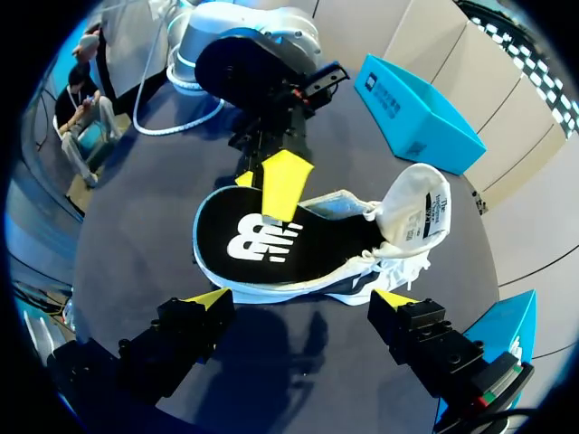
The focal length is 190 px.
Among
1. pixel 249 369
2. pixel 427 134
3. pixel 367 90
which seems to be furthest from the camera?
pixel 367 90

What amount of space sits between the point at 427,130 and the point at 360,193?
0.212m

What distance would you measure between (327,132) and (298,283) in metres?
0.325

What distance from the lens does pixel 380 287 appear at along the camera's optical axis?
19.5 cm

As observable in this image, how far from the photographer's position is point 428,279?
0.262m

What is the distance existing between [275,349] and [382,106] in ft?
1.786

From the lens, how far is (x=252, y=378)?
0.161m

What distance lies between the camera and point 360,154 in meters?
0.350

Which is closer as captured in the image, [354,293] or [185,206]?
[354,293]

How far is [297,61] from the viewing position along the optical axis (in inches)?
4.92

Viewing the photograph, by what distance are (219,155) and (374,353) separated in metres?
0.381

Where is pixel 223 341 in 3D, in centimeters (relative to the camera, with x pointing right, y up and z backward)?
(-9.2, -13.7, -17.5)

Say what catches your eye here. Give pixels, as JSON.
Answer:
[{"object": "black insole", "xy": [262, 240]}]

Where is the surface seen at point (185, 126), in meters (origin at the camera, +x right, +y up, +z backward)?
(-0.234, 0.192, -0.292)

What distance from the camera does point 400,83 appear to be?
30.8cm

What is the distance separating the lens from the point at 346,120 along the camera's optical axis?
0.397m

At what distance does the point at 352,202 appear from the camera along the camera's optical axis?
0.493 ft

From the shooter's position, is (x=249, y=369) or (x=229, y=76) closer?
(x=229, y=76)
